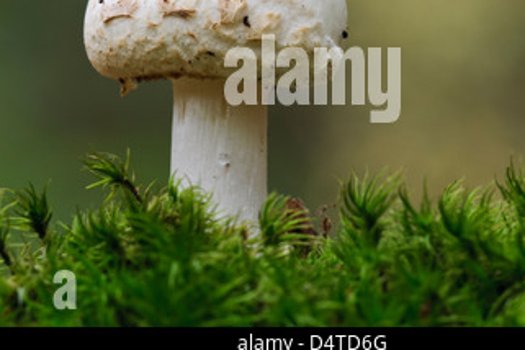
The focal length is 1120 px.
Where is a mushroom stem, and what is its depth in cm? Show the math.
Pixel: (219, 146)
Edge pixels: (187, 77), (255, 223)
Span in pixels = sqrt((255 - 187)^2 + (223 - 77)^2) = 161 px
Physical span ≈ 3.8 cm
Distance from the camera = focal length * physical span / span in pixels = 1120 * 3.8 / 161 = 26.4 cm
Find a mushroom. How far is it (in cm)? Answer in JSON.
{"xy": [203, 20], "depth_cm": 24.6}
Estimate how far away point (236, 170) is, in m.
0.27
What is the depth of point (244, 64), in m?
0.25
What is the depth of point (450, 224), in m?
0.21
